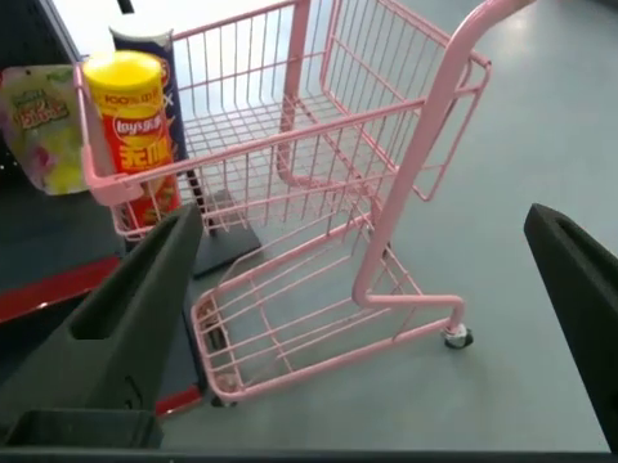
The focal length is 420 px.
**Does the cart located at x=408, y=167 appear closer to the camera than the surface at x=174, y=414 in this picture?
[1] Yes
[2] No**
1

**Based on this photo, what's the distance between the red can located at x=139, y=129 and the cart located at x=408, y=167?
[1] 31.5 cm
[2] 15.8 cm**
1

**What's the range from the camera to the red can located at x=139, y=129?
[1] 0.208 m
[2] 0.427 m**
2

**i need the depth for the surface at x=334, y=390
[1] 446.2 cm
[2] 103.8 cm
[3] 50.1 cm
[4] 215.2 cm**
2

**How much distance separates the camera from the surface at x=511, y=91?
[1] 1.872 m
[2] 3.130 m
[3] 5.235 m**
1

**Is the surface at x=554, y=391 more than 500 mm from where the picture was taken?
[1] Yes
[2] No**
1

